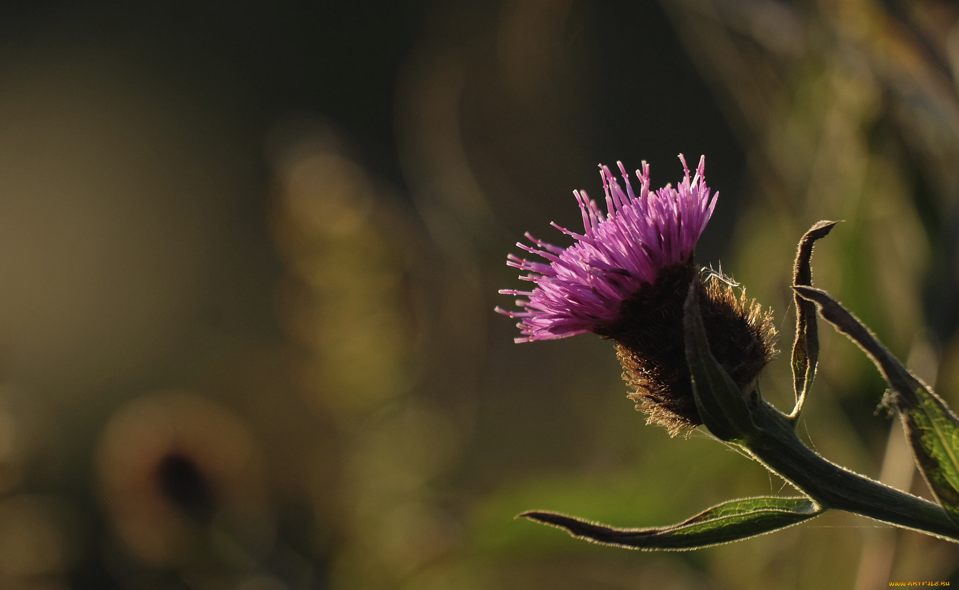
Is the thistle flower at (642, 291)'s width under 60 millimetres?
Yes
Between the purple floret at (609, 254) and the thistle flower at (642, 291), what's the distance, in millimeters? Number only.
6
From this vantage point, how far off is the purple floret at (609, 254), in millimeters? Number only.
130
Please estimate the real-world length of the purple floret at (609, 254), taking its longest visible dimension. Give it in millimeters. Number only.
29
What's the range from the camera to the thistle flower at (642, 291), in millimeters? Number only.
130
